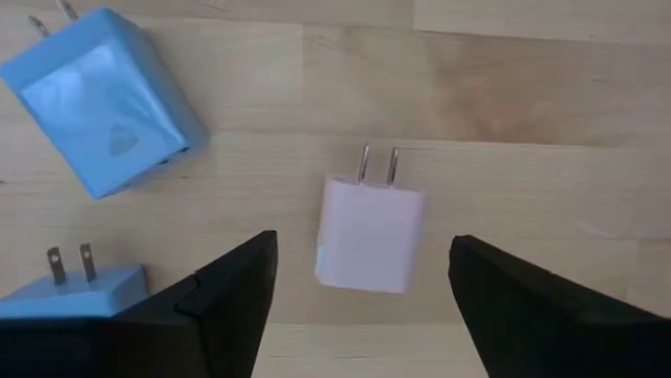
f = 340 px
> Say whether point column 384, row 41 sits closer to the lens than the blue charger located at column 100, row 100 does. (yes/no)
no
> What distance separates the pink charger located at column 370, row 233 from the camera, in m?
roughly 0.139 m
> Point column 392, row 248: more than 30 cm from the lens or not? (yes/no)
no
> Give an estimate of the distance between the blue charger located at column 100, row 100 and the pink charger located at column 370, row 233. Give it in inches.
roughly 4.5 in
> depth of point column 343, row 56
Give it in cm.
roughly 15.2 cm
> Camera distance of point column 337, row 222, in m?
roughly 0.139 m
